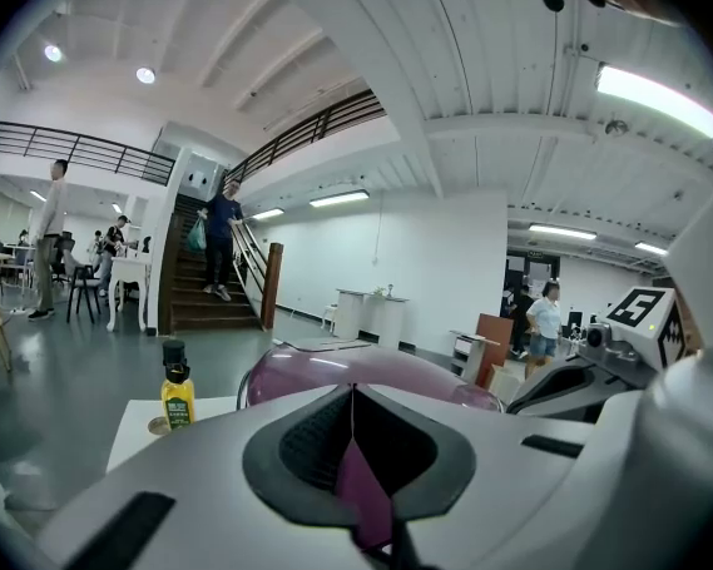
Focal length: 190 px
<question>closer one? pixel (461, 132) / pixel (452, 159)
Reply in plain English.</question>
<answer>Pixel (461, 132) and pixel (452, 159) differ in depth, and the closer of them is pixel (461, 132).</answer>
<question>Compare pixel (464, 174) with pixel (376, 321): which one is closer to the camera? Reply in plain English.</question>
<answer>Of pixel (464, 174) and pixel (376, 321), the shallower in depth is pixel (464, 174).</answer>
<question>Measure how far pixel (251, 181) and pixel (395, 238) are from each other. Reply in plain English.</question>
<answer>Going straight from pixel (251, 181) to pixel (395, 238) covers 3.17m.</answer>
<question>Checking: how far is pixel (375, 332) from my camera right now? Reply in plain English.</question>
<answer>The range from the camera to pixel (375, 332) is 3.13m.</answer>
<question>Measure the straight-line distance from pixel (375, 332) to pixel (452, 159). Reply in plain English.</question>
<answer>The direct distance between pixel (375, 332) and pixel (452, 159) works out to 2.80m.</answer>
